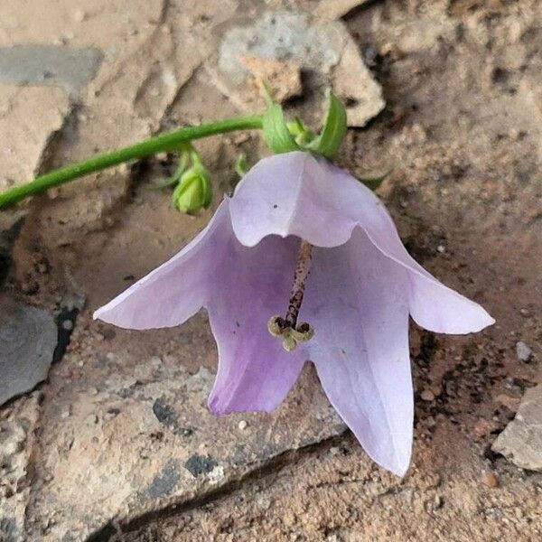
The estimate for the length of the gray rock fragment at x=303, y=52 is 1.2 inches.
Between the gray rock fragment at x=303, y=52 and the white pistil, the lens is nearest to the white pistil.
In this image, the depth of the bellflower is roughly 7.2 inches.
